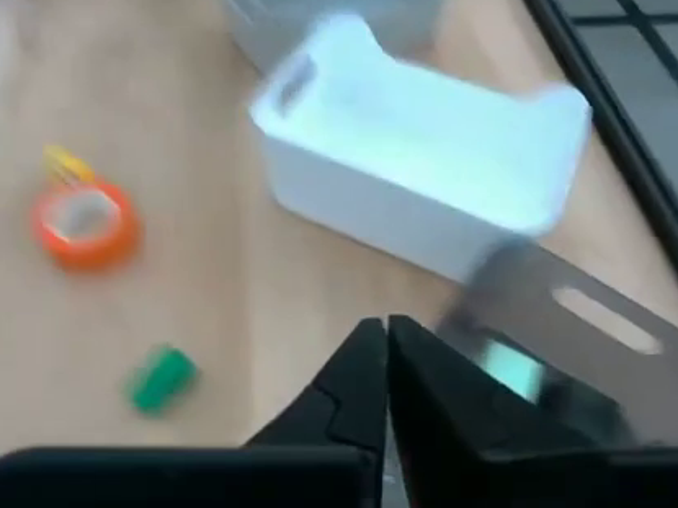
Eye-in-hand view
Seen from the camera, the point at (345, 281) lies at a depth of 36 cm.
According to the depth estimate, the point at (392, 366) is 9 cm from the camera.
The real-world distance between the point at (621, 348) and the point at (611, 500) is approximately 29 cm.
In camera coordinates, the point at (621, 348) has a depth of 29 cm.
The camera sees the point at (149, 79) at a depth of 46 cm.
